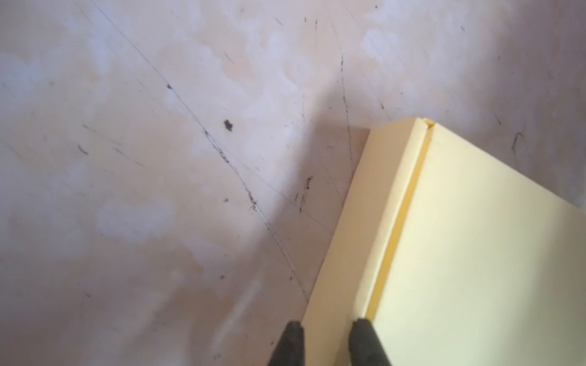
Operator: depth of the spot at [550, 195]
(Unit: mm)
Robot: Roughly 113 mm.
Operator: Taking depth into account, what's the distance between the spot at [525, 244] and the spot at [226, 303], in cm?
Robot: I get 12.4 cm.
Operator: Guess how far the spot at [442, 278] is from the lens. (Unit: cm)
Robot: Around 10.2 cm.
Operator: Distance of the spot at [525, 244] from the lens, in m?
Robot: Estimated at 0.110 m.
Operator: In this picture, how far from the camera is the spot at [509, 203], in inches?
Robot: I'd estimate 4.2 in.
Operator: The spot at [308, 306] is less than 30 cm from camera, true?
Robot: Yes.
